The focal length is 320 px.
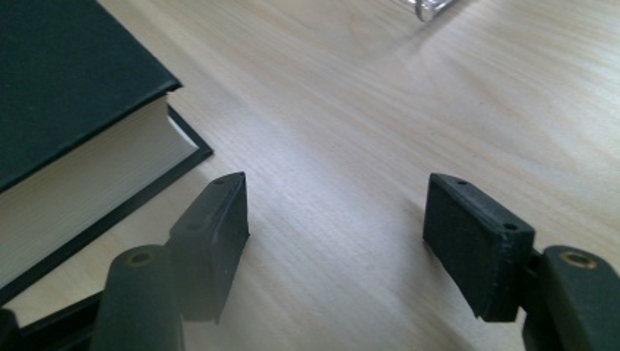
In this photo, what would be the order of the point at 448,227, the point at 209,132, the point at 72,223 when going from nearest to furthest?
the point at 448,227, the point at 72,223, the point at 209,132

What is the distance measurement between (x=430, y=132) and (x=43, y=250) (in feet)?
0.470

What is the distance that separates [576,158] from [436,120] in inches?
2.10

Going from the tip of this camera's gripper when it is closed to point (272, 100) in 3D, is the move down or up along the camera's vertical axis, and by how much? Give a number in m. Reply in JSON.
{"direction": "up", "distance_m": 0.039}

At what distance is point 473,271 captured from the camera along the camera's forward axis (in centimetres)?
7.2

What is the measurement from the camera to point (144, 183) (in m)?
0.115

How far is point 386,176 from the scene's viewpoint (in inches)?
4.66

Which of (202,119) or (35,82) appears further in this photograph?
(202,119)

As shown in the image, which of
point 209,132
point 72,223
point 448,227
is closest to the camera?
point 448,227

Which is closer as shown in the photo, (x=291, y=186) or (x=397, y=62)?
(x=291, y=186)

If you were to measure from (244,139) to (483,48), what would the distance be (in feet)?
0.392

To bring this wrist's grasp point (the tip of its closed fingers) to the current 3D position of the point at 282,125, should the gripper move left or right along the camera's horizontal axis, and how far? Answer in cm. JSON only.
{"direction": "left", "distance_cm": 2.0}

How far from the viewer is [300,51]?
15.1cm

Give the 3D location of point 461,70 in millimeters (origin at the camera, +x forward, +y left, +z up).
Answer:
(143, -69, 47)

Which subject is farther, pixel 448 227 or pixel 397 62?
pixel 397 62

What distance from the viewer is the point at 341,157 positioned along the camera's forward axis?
0.123m

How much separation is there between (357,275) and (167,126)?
3.15 inches

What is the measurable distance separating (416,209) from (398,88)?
0.057m

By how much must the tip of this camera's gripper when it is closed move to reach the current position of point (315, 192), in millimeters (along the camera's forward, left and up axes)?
(3, 7, 0)

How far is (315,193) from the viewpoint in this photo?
0.379 ft

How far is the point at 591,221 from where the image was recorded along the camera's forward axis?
0.108 metres

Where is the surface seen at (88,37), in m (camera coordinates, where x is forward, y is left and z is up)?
(0.100, 0.070, 0.044)

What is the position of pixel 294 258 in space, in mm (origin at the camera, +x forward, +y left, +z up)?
(105, 5, -27)

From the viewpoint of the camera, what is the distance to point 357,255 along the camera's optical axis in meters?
0.105

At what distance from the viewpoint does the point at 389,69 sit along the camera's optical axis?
144 millimetres

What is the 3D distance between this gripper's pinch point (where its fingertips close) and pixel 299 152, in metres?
0.023

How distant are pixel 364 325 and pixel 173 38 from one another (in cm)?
15.4
